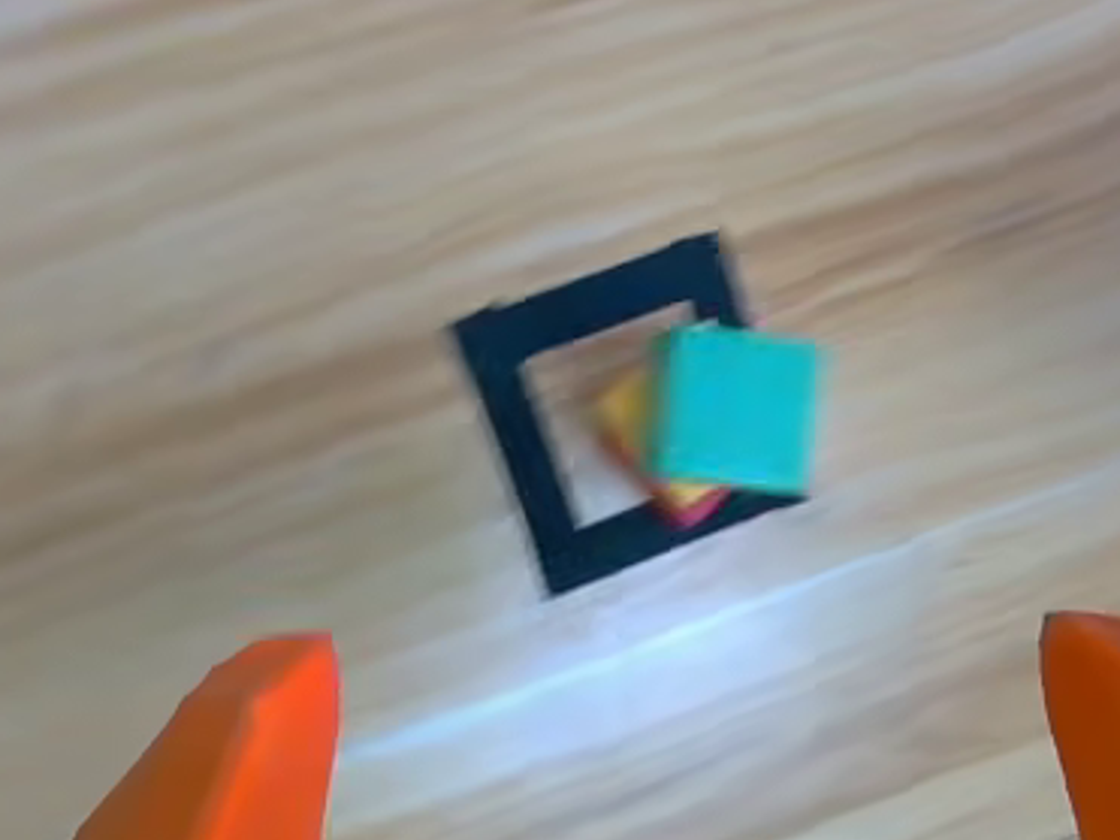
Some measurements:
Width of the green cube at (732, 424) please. ~43 mm.
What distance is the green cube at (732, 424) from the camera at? ~313 mm.
